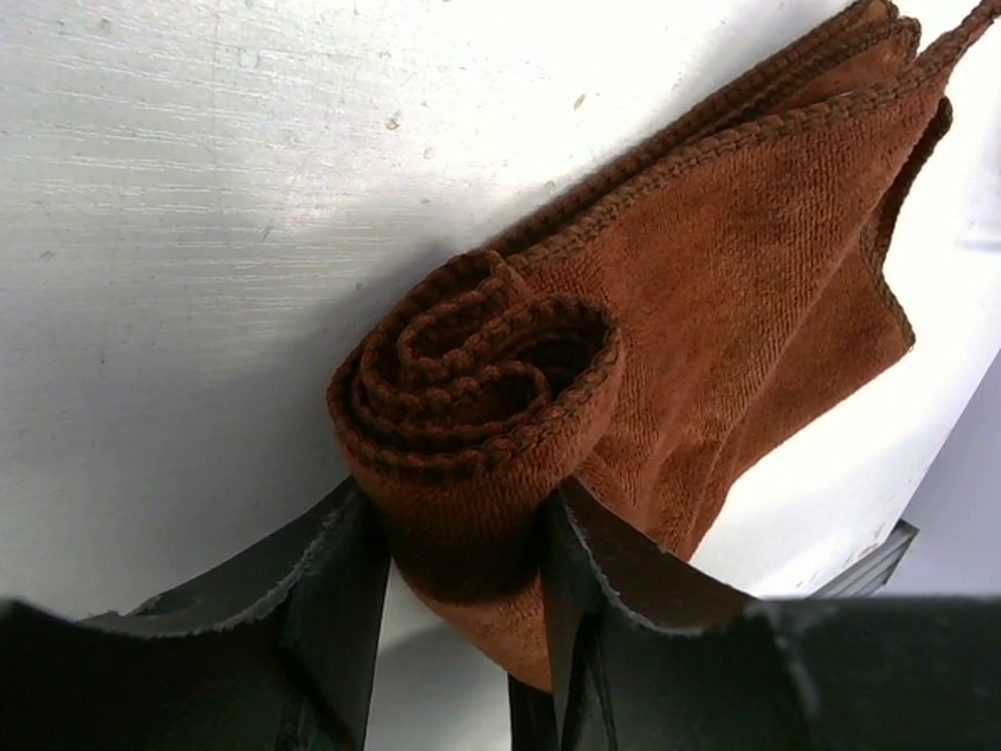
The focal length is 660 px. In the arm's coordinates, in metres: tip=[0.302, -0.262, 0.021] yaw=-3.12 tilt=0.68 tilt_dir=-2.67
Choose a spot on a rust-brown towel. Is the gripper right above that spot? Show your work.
Rust-brown towel: at (697, 301)
Where the gripper would land: (435, 432)
Error right in the image ≈ 0.071 m
Error up in the image ≈ 0.020 m
Image right, in the arm's axes = (cos(yaw), sin(yaw)) = (cos(-3.12), sin(-3.12)) = (-1.000, -0.022)
Image up, in the arm's axes = (-sin(yaw), cos(yaw)) = (0.022, -1.000)
Move = error right * image right + error up * image up = 0.071 * (-1.000, -0.022) + 0.020 * (0.022, -1.000) = (-0.071, -0.022) m
New position = tip + move = (0.302, -0.262) + (-0.071, -0.022) = (0.231, -0.284) m
Distance to move = sqrt((-0.071)^2 + (-0.022)^2) = 0.074 m
Lined up (within 0.02 m)? 0.074 >= 0.02, so no
